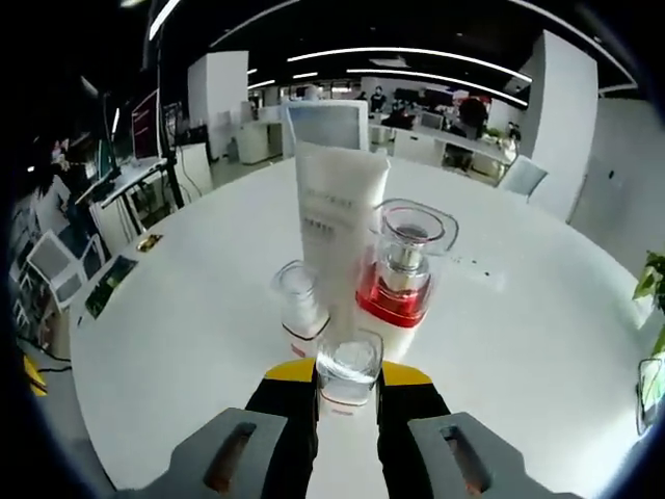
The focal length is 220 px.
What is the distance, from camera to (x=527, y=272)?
31.0 centimetres

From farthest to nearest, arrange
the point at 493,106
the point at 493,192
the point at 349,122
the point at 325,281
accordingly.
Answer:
1. the point at 493,106
2. the point at 349,122
3. the point at 493,192
4. the point at 325,281

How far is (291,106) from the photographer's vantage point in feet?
2.79

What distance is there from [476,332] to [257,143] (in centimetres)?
373.6

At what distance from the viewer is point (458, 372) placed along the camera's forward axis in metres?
0.19

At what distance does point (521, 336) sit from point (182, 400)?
407mm

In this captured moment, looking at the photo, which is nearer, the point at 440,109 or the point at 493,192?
the point at 493,192

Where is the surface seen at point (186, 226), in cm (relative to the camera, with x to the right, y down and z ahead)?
(-35.4, -7.7, 38.7)

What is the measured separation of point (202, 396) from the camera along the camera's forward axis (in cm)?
15.1

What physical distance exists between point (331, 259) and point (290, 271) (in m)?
0.03

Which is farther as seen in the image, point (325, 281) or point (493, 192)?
point (493, 192)

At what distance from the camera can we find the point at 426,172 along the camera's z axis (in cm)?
69.5

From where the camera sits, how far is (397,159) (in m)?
0.80

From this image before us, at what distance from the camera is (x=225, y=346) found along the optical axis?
7.87 inches

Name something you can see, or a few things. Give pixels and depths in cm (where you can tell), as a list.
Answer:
- clear-capped bottle (348, 372)
- small jar (299, 301): 12.3 cm
- tube (338, 224): 11.2 cm
- red-based bottle (403, 273): 9.6 cm

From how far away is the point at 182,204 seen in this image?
688 mm

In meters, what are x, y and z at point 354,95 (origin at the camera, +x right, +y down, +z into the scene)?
(0.190, -4.063, 4.271)

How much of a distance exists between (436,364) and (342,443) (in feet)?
0.40
